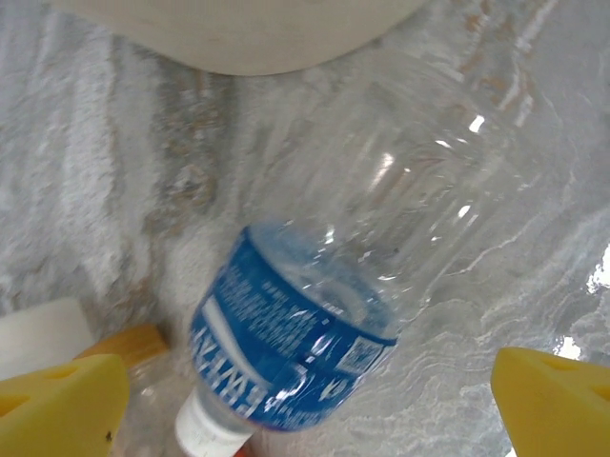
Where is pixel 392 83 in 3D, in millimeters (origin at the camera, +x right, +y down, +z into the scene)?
(36, -60, 153)

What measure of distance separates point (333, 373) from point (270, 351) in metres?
0.02

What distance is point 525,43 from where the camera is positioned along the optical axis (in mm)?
139

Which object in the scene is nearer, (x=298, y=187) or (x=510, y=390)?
(x=510, y=390)

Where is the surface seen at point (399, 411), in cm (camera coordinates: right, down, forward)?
(4.1, 8.1, 16.3)

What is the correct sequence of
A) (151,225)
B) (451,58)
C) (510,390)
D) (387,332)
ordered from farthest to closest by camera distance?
(151,225) > (451,58) > (387,332) > (510,390)

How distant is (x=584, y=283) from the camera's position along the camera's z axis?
13.9cm

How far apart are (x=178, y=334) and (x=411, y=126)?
6.01 inches

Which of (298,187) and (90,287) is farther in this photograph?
(90,287)

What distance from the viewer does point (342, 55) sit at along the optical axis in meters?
0.16

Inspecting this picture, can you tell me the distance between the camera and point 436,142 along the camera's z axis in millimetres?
151

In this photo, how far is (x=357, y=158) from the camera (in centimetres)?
16.0

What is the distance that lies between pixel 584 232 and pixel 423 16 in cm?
10.4

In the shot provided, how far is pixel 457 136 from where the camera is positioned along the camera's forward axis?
0.15m

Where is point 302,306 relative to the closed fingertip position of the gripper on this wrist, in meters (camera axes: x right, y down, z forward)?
(-0.002, -0.013, 0.016)

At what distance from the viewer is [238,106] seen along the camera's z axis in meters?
0.17

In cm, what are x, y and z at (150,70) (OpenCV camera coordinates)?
(-7.9, -8.0, 18.7)

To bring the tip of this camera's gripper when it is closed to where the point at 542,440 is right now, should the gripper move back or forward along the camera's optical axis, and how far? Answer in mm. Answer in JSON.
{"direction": "back", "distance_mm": 17}

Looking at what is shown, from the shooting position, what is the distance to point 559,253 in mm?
141

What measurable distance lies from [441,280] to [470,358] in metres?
0.03

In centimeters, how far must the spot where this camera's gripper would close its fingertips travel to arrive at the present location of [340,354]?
2.1

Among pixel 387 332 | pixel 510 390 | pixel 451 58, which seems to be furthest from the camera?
pixel 451 58

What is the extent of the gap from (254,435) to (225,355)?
94 mm

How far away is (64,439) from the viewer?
0.07m

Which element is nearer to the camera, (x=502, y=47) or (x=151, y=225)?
(x=502, y=47)

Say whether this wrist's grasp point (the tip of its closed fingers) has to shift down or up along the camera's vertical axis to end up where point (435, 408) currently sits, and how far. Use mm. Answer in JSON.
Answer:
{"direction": "down", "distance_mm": 42}

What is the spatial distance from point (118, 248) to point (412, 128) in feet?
0.53
